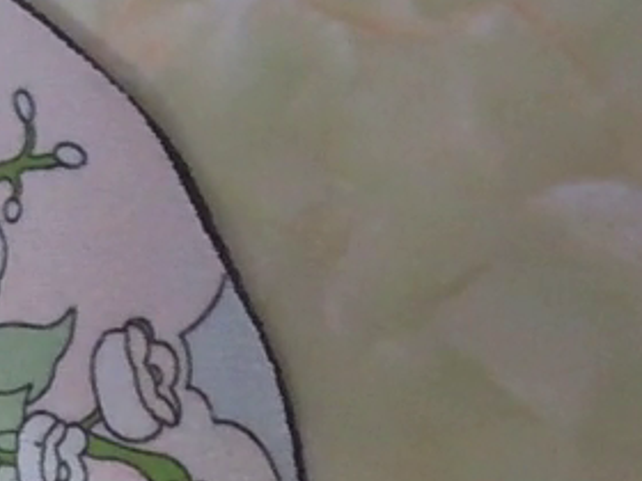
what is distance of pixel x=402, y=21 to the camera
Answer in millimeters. about 94 millimeters
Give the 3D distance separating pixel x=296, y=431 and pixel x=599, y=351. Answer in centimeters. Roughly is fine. about 3 centimeters
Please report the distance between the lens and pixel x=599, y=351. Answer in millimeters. about 86 millimeters
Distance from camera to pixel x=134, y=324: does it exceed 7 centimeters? yes
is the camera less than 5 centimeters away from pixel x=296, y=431 no
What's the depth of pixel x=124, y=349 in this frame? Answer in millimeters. about 108 millimeters
